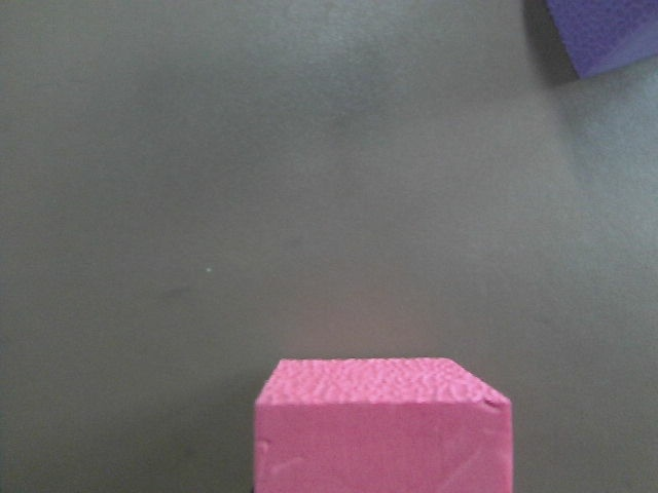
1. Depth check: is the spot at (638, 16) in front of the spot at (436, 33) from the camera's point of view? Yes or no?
Yes.
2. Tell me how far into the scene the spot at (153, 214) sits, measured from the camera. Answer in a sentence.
It's 7.4 in away.
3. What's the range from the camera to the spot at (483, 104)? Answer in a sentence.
The spot at (483, 104) sits about 7.6 in away.
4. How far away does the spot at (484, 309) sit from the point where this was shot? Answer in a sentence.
It's roughly 7.3 in from the lens.
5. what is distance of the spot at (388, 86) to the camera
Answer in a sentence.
It's 7.6 in away.
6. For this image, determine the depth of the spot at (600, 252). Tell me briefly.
7.3 in.
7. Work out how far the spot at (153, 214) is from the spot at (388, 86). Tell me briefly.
About 4.2 in, straight-line.
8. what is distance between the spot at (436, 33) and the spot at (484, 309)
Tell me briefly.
approx 4.5 in
